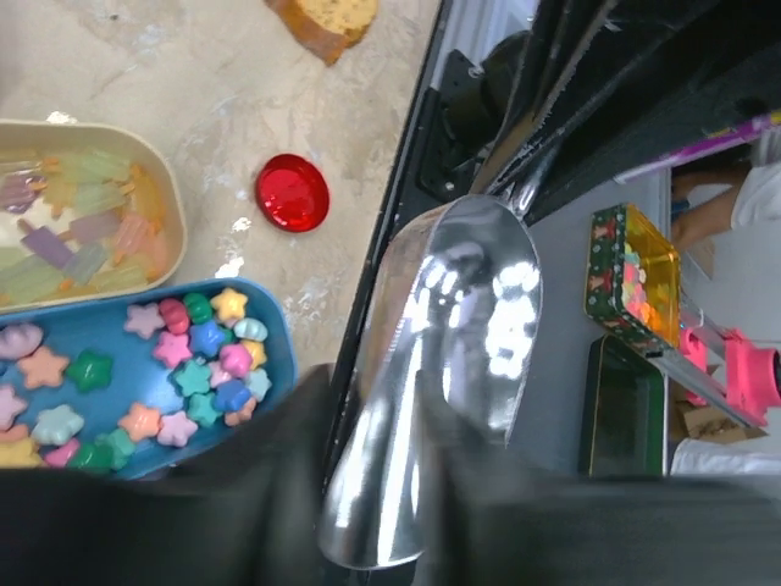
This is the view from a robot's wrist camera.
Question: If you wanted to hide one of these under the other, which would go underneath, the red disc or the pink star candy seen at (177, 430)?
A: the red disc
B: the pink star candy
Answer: B

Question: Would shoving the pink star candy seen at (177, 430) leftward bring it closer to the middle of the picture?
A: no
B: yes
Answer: A

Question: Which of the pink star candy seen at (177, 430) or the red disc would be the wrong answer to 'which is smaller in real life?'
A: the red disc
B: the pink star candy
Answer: A

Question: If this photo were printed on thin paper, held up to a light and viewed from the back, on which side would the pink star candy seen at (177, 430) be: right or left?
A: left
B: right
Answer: B

